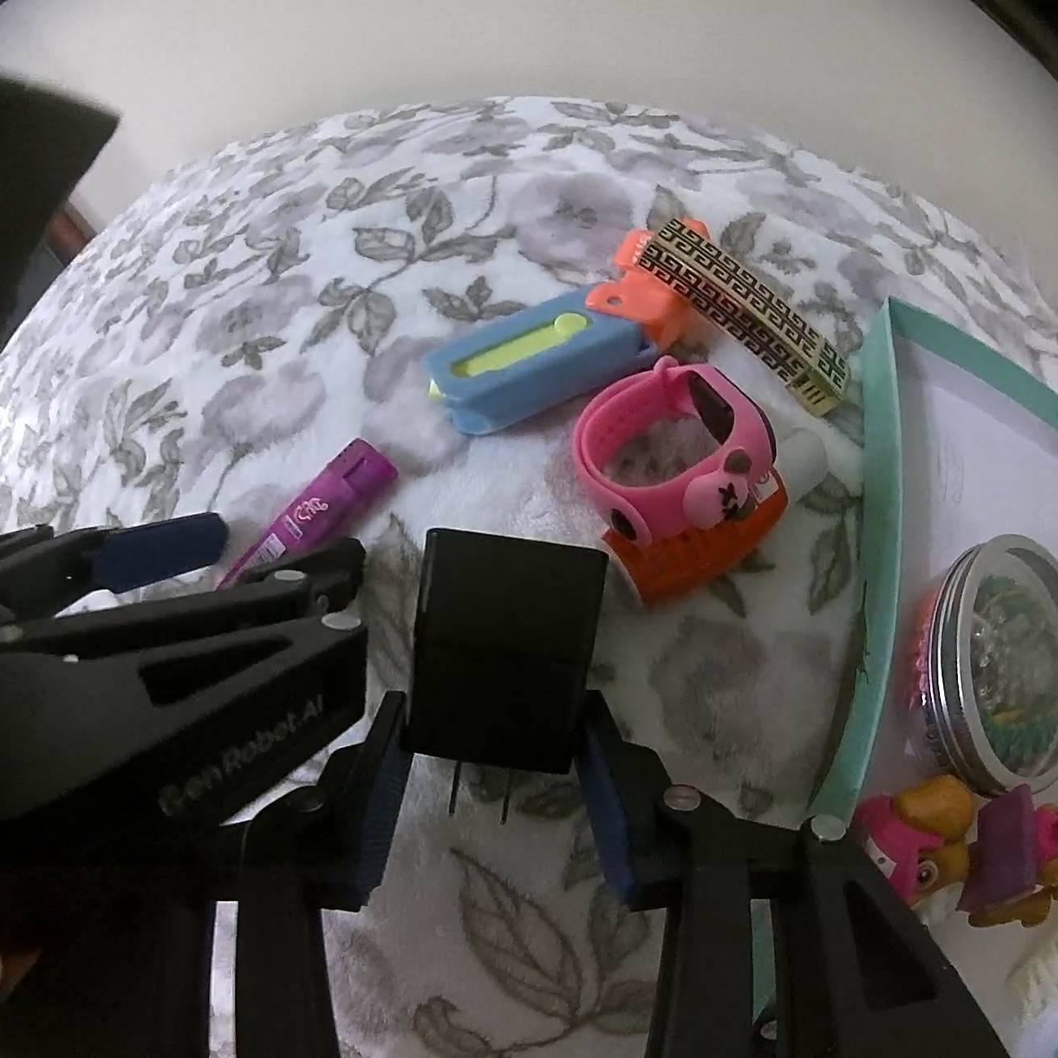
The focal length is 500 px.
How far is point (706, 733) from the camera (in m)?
0.115
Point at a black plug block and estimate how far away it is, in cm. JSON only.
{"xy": [508, 611], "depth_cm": 10.7}
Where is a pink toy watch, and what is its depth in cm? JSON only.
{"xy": [715, 490], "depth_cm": 9.7}
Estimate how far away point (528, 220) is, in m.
0.190
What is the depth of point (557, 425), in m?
0.151
